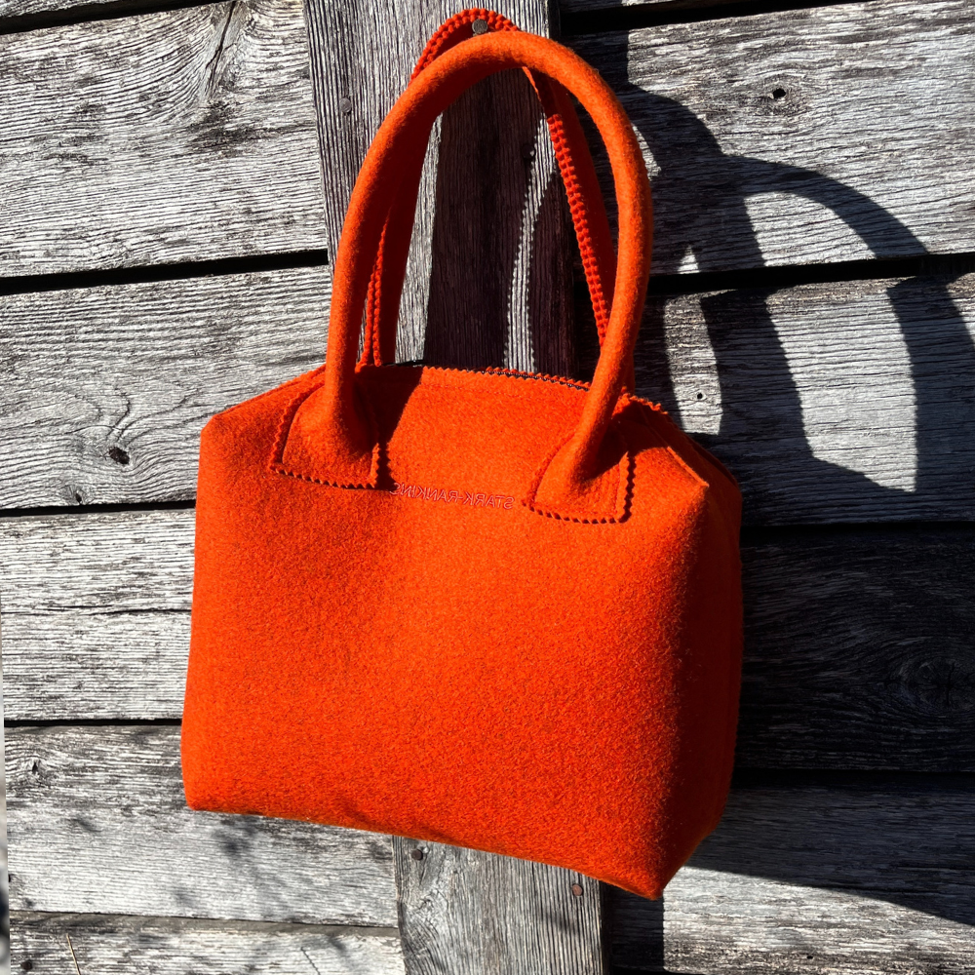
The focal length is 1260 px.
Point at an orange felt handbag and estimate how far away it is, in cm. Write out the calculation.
Location: (469, 557)
Edges: (469, 11), (469, 843)
Span in the image = 843 - 11 = 832 px
Actual span ~ 47.4 cm
Depth = focal length * actual span / span in the image = 1260 * 47.4 / 832 = 71.8 cm
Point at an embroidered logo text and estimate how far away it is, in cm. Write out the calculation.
Location: (455, 496)
Edges: (393, 488), (514, 503)
Span in the image = sqrt((514 - 393)**2 + (503 - 488)**2) = 122 px
Actual span ~ 6.9 cm
Depth = focal length * actual span / span in the image = 1260 * 6.9 / 122 = 71.3 cm
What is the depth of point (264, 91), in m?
0.865
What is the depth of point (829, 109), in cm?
79.4
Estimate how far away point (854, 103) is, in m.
0.790
